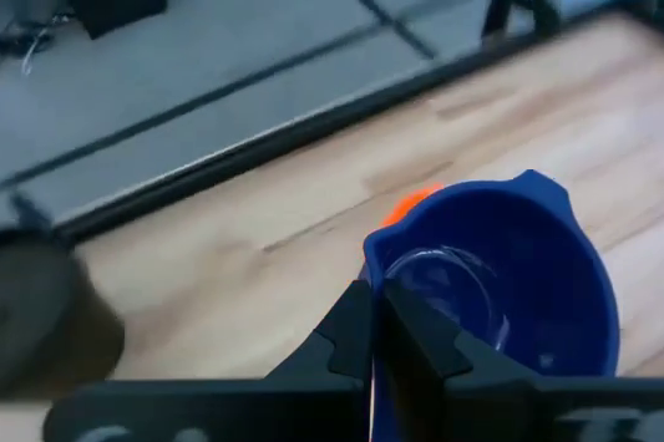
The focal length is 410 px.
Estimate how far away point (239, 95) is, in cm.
159.5
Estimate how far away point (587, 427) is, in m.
0.04
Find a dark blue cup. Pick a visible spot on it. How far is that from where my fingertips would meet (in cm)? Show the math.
Where the fingertips would meet: at (374, 298), depth ≈ 11.0 cm
Dark blue cup: at (487, 248), depth ≈ 13.5 cm
Ahead = object depth - fingertip depth = 13.5 - 11.0 = 2.5 cm
Right of the fingertips ≈ 4.0 cm
Down from the fingertips ≈ -1.2 cm
Distance = sqrt(ahead^2 + right^2 + down^2) = sqrt(2.5^2 + 4.0^2 + (-1.2)^2) = 4.9 cm
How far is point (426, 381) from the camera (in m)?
0.07
